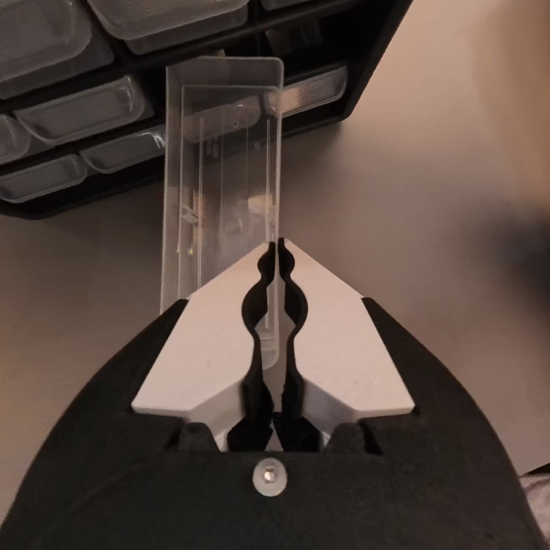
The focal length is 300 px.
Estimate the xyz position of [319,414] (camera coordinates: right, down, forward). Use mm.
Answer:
(11, 33, 71)

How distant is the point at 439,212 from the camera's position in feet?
0.814

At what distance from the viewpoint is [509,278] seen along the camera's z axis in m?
0.251

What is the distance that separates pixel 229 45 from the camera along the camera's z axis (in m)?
0.140

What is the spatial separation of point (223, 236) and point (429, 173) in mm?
186

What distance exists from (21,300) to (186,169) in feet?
0.623

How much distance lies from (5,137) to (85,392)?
0.144 m

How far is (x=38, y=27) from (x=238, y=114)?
89 millimetres

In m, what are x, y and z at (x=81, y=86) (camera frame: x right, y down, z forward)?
(-0.086, -0.085, 0.133)

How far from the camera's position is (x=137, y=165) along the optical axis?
221 mm

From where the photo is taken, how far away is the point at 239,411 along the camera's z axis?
0.242 feet

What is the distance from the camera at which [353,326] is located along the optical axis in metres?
0.085

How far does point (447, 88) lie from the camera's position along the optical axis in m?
0.245

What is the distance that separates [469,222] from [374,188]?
0.284 feet

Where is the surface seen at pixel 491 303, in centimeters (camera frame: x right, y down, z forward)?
(18.5, 2.4, 25.1)

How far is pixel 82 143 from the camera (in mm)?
176

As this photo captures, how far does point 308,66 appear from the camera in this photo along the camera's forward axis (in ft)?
0.586

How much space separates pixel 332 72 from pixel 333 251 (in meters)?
0.125
